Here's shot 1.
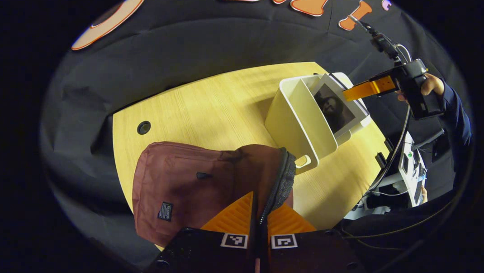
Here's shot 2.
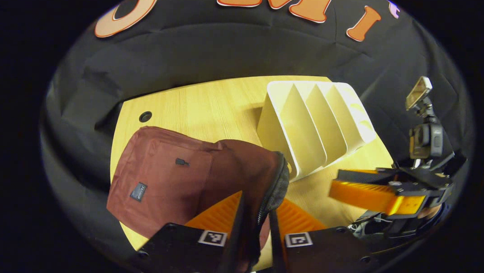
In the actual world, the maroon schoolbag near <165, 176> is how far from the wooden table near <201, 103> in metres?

0.340 m

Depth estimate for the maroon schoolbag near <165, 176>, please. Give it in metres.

0.321 m

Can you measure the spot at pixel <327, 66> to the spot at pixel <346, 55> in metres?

0.140 m

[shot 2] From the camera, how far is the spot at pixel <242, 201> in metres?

0.121 m

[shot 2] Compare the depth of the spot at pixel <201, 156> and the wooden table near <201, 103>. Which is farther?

The wooden table near <201, 103>

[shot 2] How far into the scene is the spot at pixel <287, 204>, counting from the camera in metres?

0.113 m

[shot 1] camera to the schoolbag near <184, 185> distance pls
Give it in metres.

0.312 m

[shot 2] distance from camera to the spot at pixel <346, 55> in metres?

0.500 m

